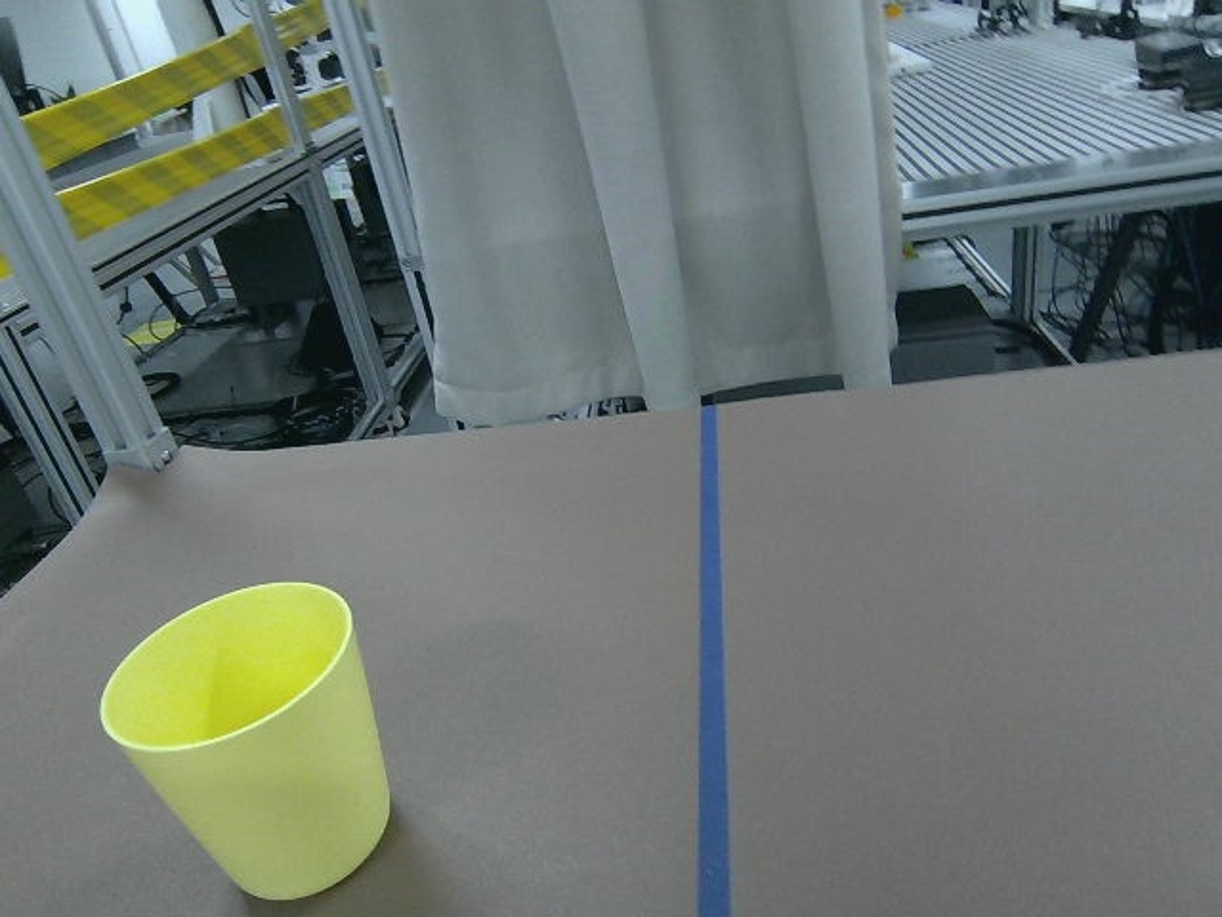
Operator: How much does the yellow cup seen at (239, 707) measure along its longest side (centimeters)? Roughly is fine. Answer in a sentence.
Robot: At full length, the yellow cup seen at (239, 707) measures close to 10 cm.
Operator: The yellow cup seen at (239, 707) — depth (centimeters)? Roughly is fine. Answer in a sentence.
Robot: From where the picture was taken, the yellow cup seen at (239, 707) is about 33 cm away.
